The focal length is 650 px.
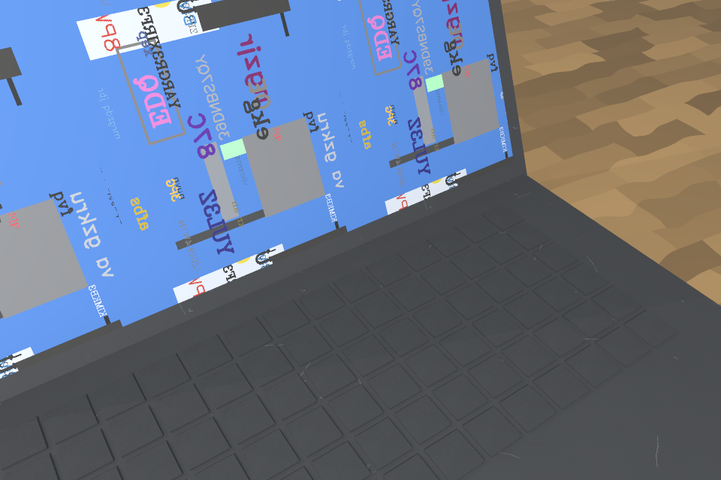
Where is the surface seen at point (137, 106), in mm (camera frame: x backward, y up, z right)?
(-266, 54, -91)

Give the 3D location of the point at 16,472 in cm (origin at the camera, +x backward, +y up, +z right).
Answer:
(-23.6, -8.4, -12.4)

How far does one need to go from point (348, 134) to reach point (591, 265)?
13.6cm

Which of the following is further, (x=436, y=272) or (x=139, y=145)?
(x=436, y=272)

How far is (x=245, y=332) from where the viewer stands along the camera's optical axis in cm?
28.8

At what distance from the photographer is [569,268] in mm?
322

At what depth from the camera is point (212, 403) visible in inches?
10.27

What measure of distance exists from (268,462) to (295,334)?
0.203 feet

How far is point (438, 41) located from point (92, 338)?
21.9cm

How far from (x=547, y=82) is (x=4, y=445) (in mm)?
421

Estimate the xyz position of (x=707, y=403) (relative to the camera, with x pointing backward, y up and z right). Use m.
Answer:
(-0.263, -0.066, 0.139)

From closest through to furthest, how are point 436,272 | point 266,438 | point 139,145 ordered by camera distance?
1. point 266,438
2. point 139,145
3. point 436,272

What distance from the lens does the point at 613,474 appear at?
0.783 ft

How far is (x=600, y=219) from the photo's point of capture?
37.0 cm

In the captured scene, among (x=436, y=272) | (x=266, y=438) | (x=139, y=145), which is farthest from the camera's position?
(x=436, y=272)

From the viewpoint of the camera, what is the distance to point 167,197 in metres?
0.28

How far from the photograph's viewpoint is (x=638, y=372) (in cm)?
27.4

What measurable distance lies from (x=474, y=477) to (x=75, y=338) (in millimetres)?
169

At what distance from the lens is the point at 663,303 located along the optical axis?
304 mm

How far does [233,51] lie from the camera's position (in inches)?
11.13

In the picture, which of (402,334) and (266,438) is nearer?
(266,438)

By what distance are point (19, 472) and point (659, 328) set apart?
0.27m
